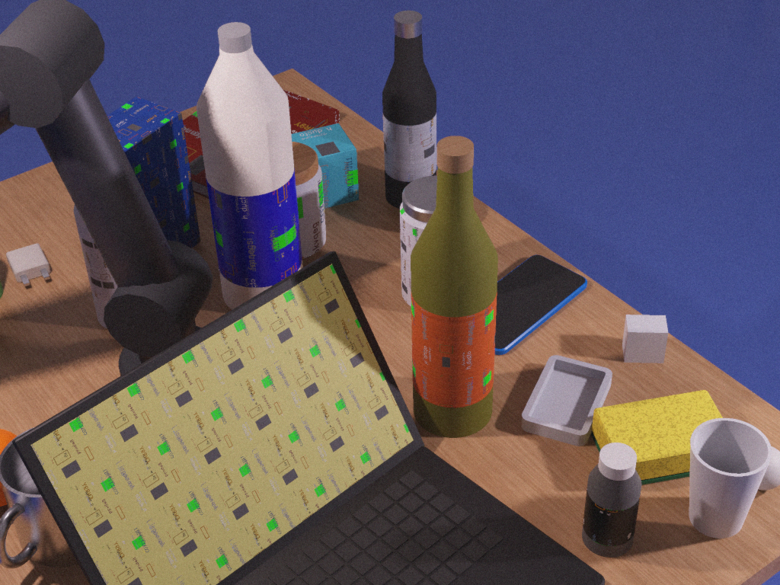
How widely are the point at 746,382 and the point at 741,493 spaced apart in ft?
5.088

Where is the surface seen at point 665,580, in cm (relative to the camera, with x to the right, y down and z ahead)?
(23.0, 24.0, 107.1)

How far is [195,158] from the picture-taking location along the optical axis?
1.542 m

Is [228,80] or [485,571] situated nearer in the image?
[485,571]

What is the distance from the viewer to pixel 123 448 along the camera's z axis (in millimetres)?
1014

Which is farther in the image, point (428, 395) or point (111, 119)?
point (111, 119)

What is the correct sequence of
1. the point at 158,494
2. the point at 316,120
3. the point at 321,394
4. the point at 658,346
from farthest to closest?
the point at 316,120, the point at 658,346, the point at 321,394, the point at 158,494

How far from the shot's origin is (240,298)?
133.2 centimetres

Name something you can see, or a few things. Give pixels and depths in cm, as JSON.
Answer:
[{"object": "block", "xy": [644, 338], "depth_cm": 125.4}, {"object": "sponge", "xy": [656, 431], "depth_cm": 115.5}]

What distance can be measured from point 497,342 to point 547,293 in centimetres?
9.4

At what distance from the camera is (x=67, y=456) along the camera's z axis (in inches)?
38.88

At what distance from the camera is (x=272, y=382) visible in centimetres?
109.3

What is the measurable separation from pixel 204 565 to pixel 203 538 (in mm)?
22

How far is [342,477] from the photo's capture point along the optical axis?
112.8 centimetres

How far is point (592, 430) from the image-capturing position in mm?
1194

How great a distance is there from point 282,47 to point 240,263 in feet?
7.978

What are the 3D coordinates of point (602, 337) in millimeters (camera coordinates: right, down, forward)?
(217, 45, 1305)

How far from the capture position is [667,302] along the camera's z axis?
2741mm
